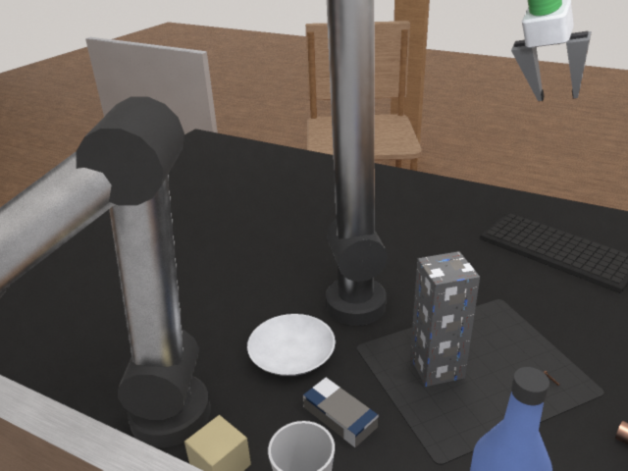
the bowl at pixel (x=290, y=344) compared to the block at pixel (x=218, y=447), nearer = the block
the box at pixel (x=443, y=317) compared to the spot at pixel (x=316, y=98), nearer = the box at pixel (x=443, y=317)
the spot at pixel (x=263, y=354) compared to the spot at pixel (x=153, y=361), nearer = the spot at pixel (x=153, y=361)
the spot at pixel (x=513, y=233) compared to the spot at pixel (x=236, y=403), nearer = the spot at pixel (x=236, y=403)
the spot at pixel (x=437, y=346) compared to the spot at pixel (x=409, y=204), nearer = the spot at pixel (x=437, y=346)
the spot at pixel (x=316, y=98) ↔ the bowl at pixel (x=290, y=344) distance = 165.6 cm
